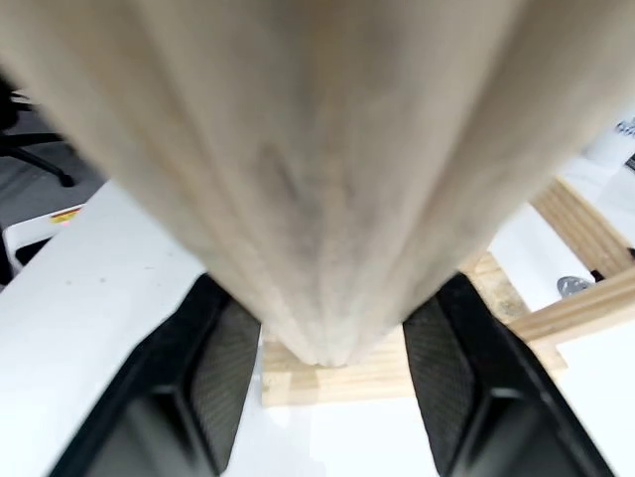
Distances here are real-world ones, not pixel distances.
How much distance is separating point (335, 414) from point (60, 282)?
0.263 meters

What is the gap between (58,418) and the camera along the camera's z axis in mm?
195

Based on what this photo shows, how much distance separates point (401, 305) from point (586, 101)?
0.049 m

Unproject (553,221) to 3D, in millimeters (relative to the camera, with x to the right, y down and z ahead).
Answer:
(145, -20, 191)

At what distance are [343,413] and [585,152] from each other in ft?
2.464

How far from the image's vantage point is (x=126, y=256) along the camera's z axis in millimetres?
297

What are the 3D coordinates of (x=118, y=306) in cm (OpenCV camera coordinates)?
(-17.5, 4.6, 25.8)

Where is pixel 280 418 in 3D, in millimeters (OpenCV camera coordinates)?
(-30, 117, 212)

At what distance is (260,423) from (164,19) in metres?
0.225

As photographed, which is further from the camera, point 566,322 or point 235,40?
point 566,322

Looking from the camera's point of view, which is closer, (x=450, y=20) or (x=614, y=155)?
(x=450, y=20)

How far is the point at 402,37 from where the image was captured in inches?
1.66

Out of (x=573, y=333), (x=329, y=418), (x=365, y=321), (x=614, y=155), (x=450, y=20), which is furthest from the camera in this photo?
(x=614, y=155)

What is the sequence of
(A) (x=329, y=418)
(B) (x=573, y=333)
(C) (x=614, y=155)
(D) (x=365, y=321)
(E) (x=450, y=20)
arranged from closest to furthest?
(E) (x=450, y=20)
(D) (x=365, y=321)
(B) (x=573, y=333)
(A) (x=329, y=418)
(C) (x=614, y=155)

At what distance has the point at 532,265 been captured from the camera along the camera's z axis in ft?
1.162

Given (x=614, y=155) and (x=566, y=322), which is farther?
(x=614, y=155)

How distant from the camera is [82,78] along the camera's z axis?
1.93 inches

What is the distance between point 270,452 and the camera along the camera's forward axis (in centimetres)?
19.8

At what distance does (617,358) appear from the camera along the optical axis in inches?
10.96

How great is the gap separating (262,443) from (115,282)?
0.193m

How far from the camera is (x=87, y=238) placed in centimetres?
30.8

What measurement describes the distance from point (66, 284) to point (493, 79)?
0.341 meters

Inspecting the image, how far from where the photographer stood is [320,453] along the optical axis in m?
0.202
